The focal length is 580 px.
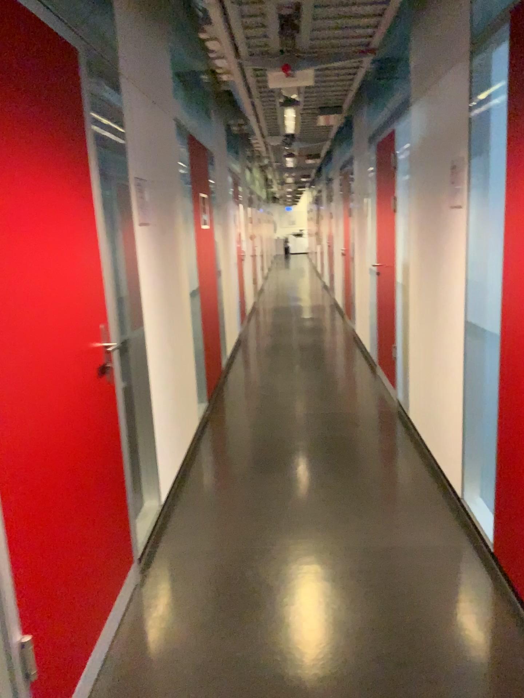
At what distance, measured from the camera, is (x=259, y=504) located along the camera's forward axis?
306cm

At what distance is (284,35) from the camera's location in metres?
2.72

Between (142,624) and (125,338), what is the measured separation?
1.21 metres

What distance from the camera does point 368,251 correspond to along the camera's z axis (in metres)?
4.98

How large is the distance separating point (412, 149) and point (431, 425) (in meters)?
1.56

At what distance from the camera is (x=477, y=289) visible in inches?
103

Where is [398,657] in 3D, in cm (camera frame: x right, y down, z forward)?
(46, 107, 196)

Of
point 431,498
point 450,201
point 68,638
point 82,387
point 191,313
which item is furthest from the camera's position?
point 191,313

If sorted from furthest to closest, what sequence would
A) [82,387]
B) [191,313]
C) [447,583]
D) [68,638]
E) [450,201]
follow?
[191,313] > [450,201] > [447,583] > [82,387] > [68,638]

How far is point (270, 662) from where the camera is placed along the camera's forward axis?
1.97 meters

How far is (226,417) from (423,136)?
2466mm

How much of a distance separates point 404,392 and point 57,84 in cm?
274

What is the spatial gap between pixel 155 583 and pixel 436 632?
3.68 feet

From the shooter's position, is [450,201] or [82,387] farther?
[450,201]

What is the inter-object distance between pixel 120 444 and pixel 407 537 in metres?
1.37

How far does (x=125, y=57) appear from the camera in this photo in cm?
271

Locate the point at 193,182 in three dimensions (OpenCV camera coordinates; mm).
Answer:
(-524, -1242, 4535)

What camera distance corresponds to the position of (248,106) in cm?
412

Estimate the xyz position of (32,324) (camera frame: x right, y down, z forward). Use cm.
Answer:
(-63, -5, 160)

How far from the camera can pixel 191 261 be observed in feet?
14.3

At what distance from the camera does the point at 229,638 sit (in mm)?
2090

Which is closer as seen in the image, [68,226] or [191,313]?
[68,226]

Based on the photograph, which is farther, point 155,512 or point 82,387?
point 155,512
